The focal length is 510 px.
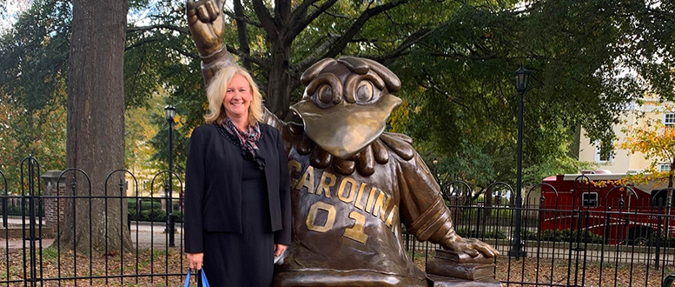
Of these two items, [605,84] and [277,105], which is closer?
[605,84]

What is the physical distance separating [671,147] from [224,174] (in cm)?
1184

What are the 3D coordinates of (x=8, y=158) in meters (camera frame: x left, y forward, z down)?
(10.92, 17.04, 0.50)

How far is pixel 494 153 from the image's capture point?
19.8 metres

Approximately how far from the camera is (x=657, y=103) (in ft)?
35.0

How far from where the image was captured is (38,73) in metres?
9.99

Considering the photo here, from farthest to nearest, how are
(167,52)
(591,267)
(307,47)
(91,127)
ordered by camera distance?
(307,47) → (167,52) → (591,267) → (91,127)

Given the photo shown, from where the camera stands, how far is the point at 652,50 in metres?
6.39

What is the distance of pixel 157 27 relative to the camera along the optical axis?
32.4 ft

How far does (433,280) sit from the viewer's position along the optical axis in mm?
2200

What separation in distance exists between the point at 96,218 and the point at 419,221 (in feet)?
19.6

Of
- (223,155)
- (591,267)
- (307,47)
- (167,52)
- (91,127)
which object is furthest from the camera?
(307,47)

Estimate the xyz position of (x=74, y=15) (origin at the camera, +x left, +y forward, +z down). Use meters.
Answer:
(3.54, 6.91, -1.72)

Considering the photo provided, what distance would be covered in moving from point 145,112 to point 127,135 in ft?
11.8

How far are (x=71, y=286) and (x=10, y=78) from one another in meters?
6.26

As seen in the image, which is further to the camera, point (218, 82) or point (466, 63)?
point (466, 63)

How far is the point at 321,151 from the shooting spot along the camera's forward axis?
83.2 inches

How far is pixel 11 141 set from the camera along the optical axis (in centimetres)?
1718

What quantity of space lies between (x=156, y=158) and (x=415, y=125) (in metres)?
12.5

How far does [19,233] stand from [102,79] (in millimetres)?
6587

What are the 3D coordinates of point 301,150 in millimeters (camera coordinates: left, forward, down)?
(154, 2169, 28)

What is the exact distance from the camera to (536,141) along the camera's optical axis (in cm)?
1103

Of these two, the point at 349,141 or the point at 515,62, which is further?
the point at 515,62
